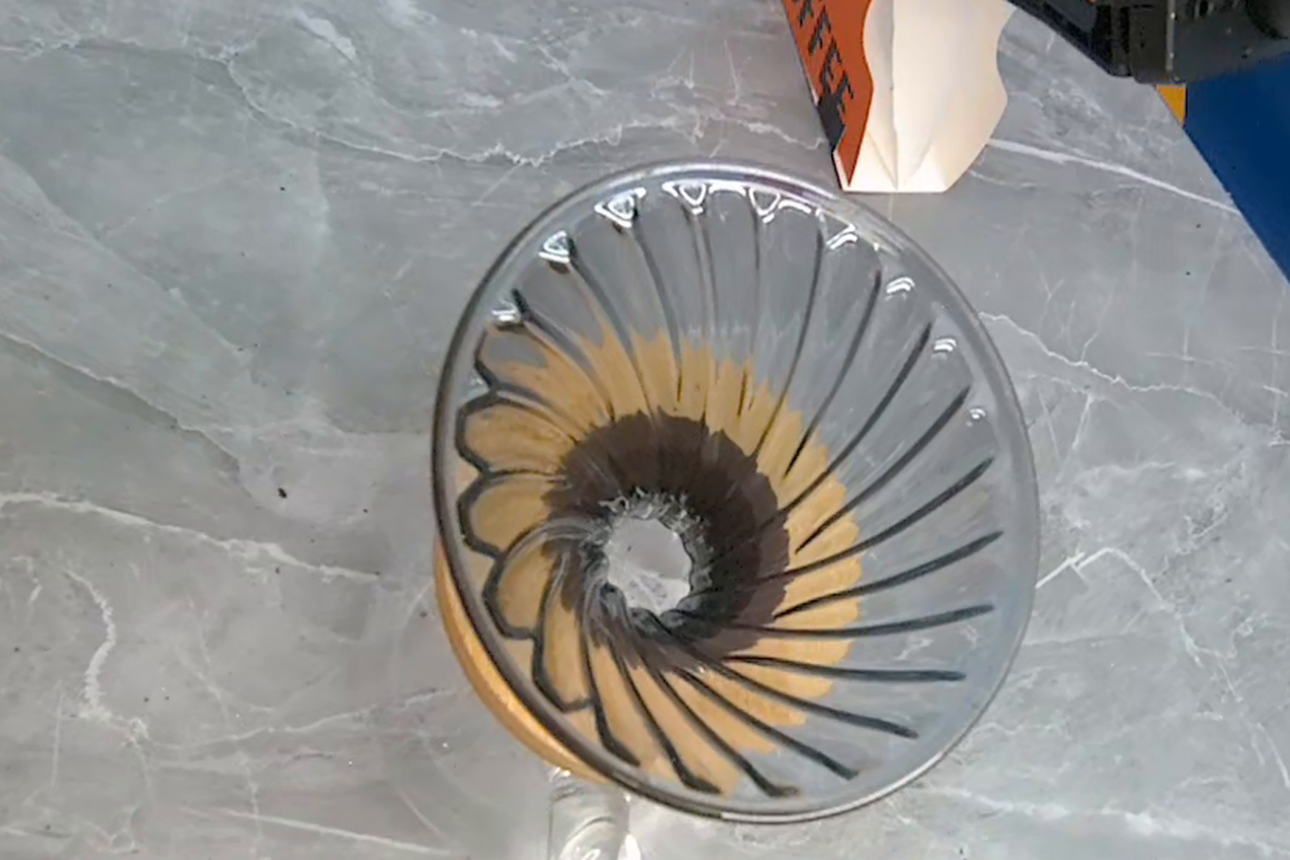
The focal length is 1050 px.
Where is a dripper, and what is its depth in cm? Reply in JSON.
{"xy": [843, 400], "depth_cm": 21.8}
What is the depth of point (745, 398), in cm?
22.4
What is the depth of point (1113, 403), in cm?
47.0
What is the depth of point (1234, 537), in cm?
47.1
